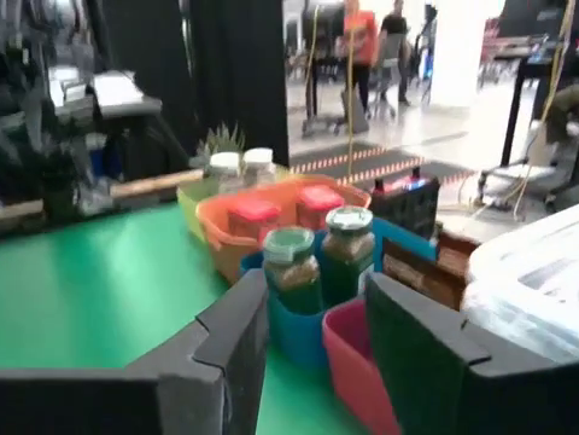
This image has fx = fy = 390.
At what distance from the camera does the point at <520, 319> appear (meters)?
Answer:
0.163 m
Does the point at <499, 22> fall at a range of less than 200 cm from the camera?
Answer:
no
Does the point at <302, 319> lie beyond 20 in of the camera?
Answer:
no
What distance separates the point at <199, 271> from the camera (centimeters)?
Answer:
51.0 cm
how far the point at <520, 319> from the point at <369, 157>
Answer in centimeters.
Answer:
409.7 cm
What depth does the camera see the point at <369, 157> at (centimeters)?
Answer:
413.5 cm
